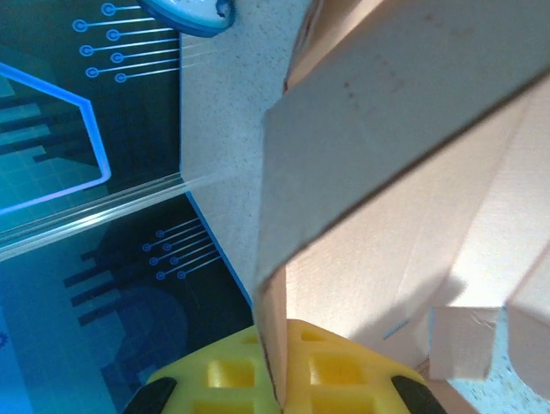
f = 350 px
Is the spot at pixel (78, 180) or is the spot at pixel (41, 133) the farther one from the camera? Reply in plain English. The spot at pixel (78, 180) is farther.
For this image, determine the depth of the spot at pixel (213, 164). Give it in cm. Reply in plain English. The camera is 58.6 centimeters from the spot at pixel (213, 164).
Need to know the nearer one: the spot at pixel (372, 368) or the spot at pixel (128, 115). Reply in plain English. The spot at pixel (372, 368), I think.
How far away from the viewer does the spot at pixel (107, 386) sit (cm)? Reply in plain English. 61.7 centimeters, roughly.
